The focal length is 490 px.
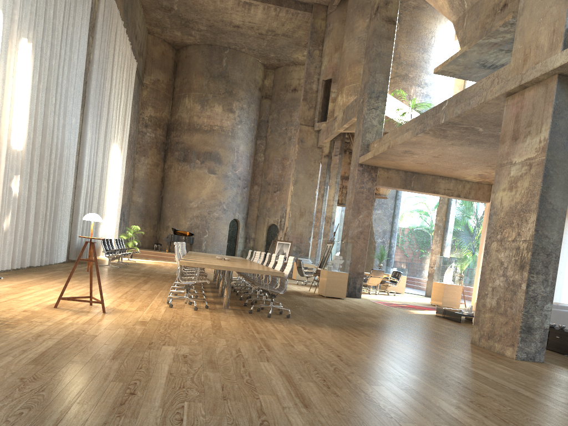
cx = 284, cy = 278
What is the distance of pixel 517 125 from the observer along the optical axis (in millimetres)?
7178

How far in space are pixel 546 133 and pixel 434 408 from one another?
15.2ft

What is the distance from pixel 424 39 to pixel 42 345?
16849 mm

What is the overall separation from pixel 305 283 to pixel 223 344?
12.3 meters

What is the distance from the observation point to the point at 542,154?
21.5 ft

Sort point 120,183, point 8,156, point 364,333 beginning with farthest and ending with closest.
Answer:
point 120,183 → point 8,156 → point 364,333

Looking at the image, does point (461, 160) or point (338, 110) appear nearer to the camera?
point (461, 160)

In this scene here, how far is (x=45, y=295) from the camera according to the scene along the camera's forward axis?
732 centimetres

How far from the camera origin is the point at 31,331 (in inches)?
188

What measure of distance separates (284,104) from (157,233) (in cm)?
1029

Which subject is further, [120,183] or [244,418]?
[120,183]

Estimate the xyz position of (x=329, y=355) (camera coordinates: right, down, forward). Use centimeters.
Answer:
(50, 85, 539)

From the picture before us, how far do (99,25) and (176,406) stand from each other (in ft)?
48.9

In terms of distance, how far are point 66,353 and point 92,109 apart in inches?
502

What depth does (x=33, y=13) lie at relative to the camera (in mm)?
9282

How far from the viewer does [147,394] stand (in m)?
3.32

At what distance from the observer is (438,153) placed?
1159 centimetres

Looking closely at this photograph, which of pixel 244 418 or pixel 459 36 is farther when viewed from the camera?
pixel 459 36

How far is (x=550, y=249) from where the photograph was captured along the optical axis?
661 centimetres

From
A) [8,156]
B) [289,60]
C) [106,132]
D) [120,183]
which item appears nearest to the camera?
[8,156]

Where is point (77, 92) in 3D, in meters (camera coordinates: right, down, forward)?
(-5.50, -4.97, 13.01)

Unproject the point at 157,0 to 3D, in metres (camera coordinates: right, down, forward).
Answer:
(-5.64, -12.45, 21.79)

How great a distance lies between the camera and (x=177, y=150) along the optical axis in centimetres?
2673
